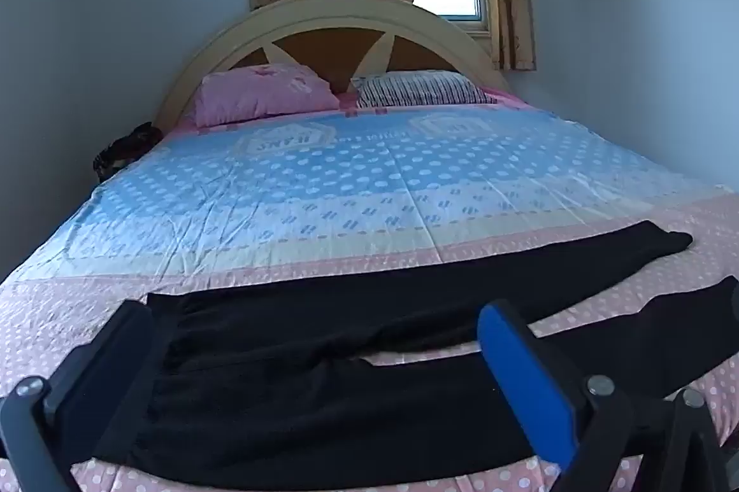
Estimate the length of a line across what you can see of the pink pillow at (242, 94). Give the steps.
Physical span ≈ 57.1 cm
Edges: (195, 101), (327, 83)
Span in the image = √((327 − 195)² + (101 − 83)²) = 133 px
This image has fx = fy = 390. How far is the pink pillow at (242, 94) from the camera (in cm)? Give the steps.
Distance from the camera = focal length × physical span / span in the image = 390 × 57.1 / 133 = 167.4 cm
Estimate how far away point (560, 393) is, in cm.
6.3
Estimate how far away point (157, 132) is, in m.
1.915
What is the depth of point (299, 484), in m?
0.255
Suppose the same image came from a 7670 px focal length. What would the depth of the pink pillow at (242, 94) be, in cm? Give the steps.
Distance from the camera = focal length × physical span / span in the image = 7670 × 57.1 / 133 = 3292.9 cm
